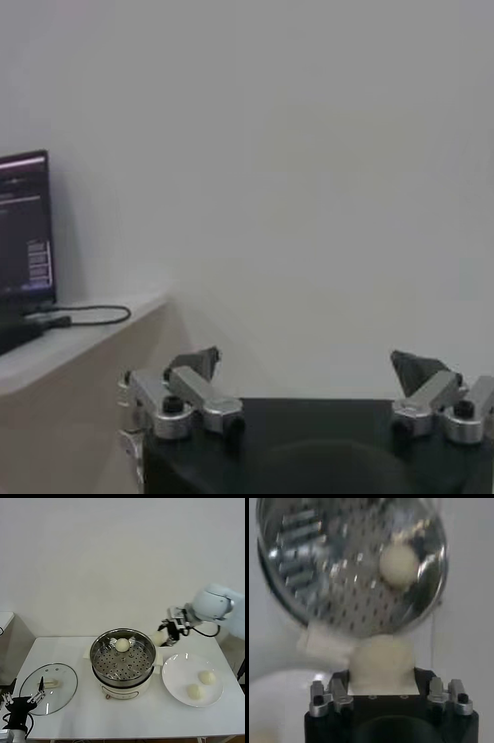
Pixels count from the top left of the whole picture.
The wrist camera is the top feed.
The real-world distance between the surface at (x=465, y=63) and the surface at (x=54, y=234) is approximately 69.9 cm.
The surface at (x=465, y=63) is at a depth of 60.3 cm.
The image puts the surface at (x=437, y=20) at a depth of 60.7 cm.
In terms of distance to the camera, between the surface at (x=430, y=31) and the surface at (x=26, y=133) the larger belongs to the surface at (x=26, y=133).
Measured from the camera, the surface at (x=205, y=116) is 69.7 cm away.
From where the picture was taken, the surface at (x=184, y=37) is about 69.6 cm away.
